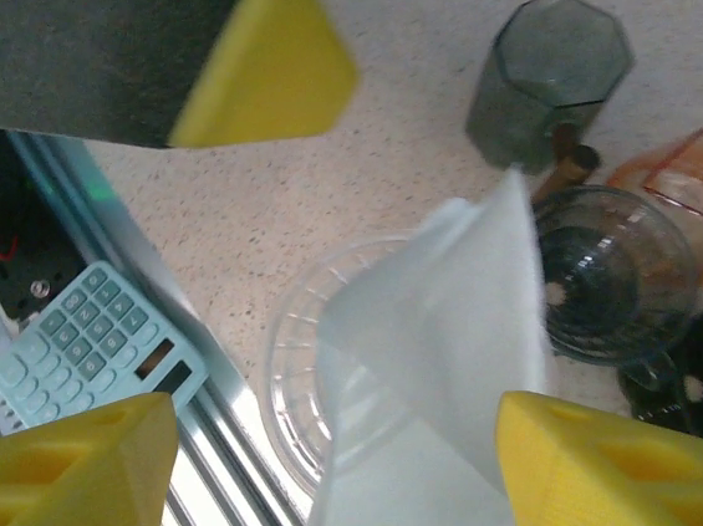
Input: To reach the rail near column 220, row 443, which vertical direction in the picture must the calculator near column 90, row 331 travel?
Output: down
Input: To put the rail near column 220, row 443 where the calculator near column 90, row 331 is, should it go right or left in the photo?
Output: left
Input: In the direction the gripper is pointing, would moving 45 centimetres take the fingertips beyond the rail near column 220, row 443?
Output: yes
